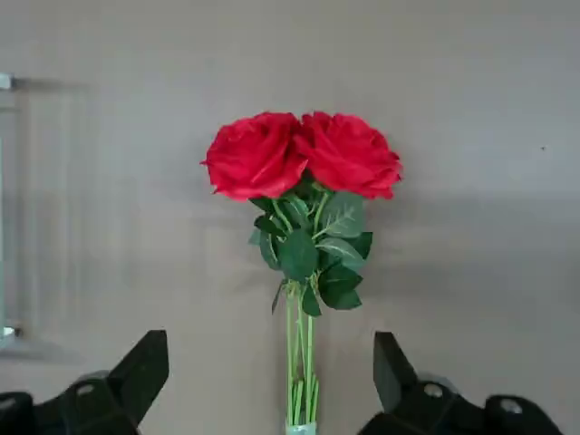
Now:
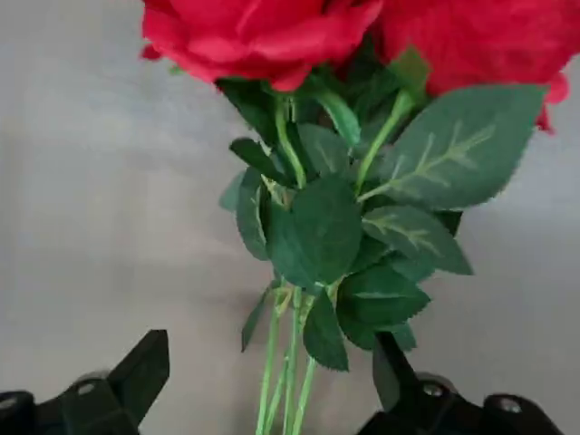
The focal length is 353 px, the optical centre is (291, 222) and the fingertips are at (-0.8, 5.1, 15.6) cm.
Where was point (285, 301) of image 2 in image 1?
[292, 290]
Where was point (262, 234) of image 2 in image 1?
[275, 257]
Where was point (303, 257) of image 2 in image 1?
[297, 266]
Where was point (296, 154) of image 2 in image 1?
[285, 216]
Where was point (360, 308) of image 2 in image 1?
[328, 287]
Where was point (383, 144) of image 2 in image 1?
[321, 211]
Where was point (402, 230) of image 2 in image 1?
[337, 247]
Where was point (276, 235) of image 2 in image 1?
[282, 257]
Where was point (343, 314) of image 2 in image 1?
[322, 292]
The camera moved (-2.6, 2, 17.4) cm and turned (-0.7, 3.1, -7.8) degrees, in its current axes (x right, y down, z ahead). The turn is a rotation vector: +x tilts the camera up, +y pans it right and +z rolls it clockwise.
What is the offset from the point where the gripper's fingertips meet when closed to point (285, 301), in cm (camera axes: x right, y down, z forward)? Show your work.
In image 1: (292, 290)
Lens distortion: small
Without the rotation = (292, 290) rotated by (0.7, -3.1, 7.8) degrees = (264, 284)
Shift in x = 264 - 285 = -21 px
Pixels from centre = 264 - 291 = -27 px
Depth = (focal length * move right - pixels from centre * move ahead) / shift = (353 * (-2.6) - (-27) * 17.4) / (-21) = (-917.8 - (-469.8)) / (-21) = -448 / (-21) = 21.3 cm
Right of the camera = (x - centre x) * depth / focal length = (285 - 291) * 21.3 / 353 = -0.4 cm
Down from the camera = (y - centre y) * depth / focal length = (301 - 222) * 21.3 / 353 = 4.8 cm
Offset = (right, down, depth) - fingertips = (-0.4, 4.8, 21.3) - (-0.8, 5.1, 15.6) = (0.4, -0.3, 5.7) cm
Would closing now pinch that exact spot? no
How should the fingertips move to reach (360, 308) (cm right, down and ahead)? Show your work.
In image 1: (328, 287)
Lens distortion: small
Without the rotation = (328, 287) rotated by (0.7, -3.1, 7.8) degrees = (300, 285)
Shift in x = 300 - 360 = -60 px
Pixels from centre = 300 - 291 = 9 px
Depth = (focal length * move right - pixels from centre * move ahead) / shift = (353 * (-2.6) - 9 * 17.4) / (-60) = (-917.8 - 156.6) / (-60) = -1074.4 / (-60) = 17.9 cm
Right of the camera = (x - centre x) * depth / focal length = (360 - 291) * 17.9 / 353 = 3.5 cm
Down from the camera = (y - centre y) * depth / focal length = (308 - 222) * 17.9 / 353 = 4.4 cm
Offset = (right, down, depth) - fingertips = (3.5, 4.4, 17.9) - (-0.8, 5.1, 15.6) = (4.3, -0.7, 2.3) cm
Would closing now pinch that exact spot? no
